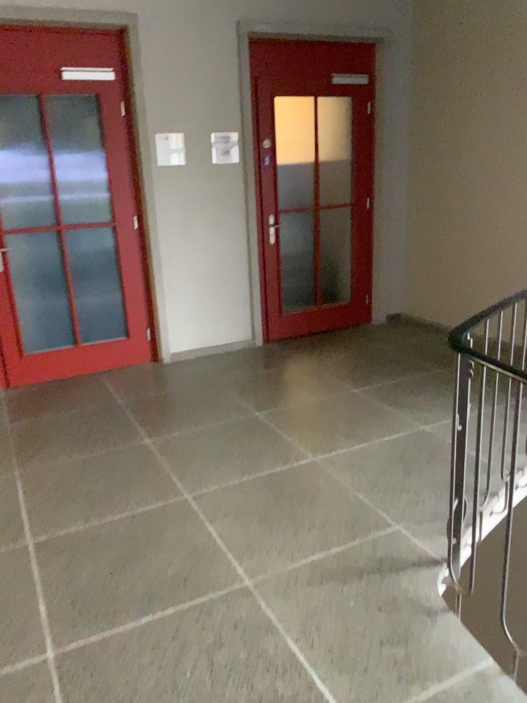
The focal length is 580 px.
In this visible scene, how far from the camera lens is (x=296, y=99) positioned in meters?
4.67

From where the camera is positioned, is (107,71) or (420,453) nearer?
(420,453)

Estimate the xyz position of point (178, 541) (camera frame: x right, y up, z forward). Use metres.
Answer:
(-0.34, -0.81, 2.39)

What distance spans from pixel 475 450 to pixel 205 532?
4.00 ft

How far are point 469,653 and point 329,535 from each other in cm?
72

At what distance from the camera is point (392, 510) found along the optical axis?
2.52 m

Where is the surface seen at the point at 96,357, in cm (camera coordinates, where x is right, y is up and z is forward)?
(-127, -10, 446)

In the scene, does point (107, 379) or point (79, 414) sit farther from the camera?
point (107, 379)

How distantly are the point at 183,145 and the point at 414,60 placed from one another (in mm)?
2215

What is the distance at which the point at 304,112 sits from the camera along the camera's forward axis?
4.73 m

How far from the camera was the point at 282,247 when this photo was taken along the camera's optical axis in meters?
5.00

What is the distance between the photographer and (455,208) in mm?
4707

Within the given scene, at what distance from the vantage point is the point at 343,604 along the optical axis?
1990 millimetres

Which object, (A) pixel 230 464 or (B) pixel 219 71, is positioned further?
(B) pixel 219 71

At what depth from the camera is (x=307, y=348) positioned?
481cm

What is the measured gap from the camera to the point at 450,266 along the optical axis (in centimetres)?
482

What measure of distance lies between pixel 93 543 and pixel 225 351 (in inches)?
100

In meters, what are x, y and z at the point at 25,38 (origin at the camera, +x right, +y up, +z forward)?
(-1.53, 1.97, 3.76)

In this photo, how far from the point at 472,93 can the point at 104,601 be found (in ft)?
13.9

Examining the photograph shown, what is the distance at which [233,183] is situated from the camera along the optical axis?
15.0 feet

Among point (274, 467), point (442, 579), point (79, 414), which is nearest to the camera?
point (442, 579)

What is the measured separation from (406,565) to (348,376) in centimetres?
205

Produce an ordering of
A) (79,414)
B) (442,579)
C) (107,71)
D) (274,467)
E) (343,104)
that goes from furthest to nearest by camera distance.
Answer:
(343,104) → (107,71) → (79,414) → (274,467) → (442,579)
